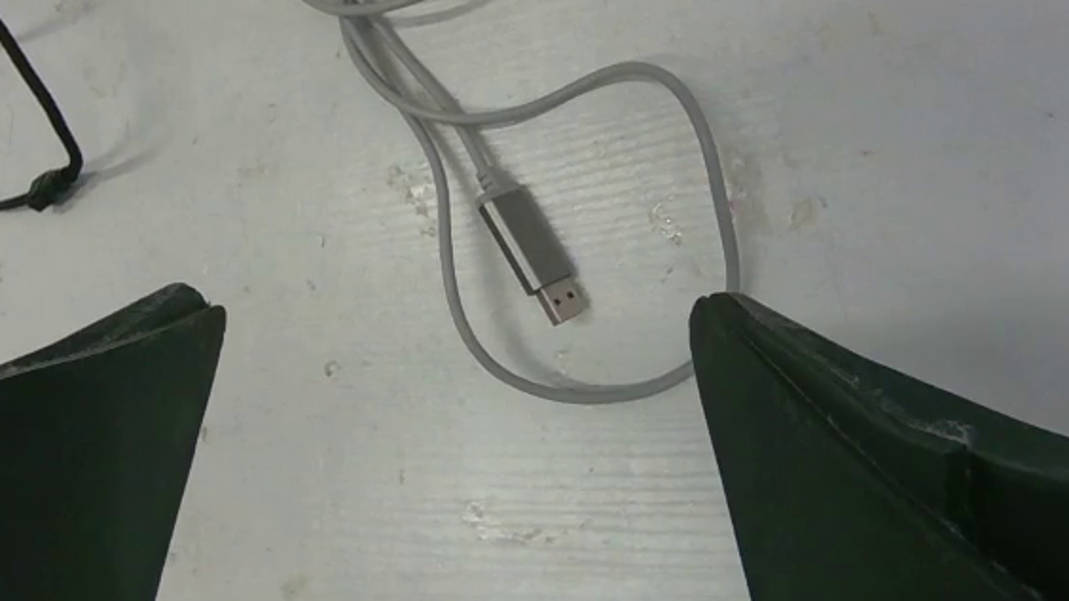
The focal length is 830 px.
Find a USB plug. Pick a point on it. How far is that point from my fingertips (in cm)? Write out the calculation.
Where the fingertips would meet: pixel (451, 299), depth ≈ 14.9 cm
USB plug: pixel (510, 209), depth ≈ 26.7 cm
Forward = object depth − fingertip depth = 26.7 − 14.9 = 11.8 cm
Right of the fingertips ≈ 1.7 cm
Down from the fingertips ≈ -1.4 cm
Distance = √(forward² + right² + down²) = √(11.8² + 1.7² + (-1.4)²) = 12.0 cm
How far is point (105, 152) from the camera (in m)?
0.344
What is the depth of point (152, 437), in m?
0.116
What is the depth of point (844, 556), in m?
0.088
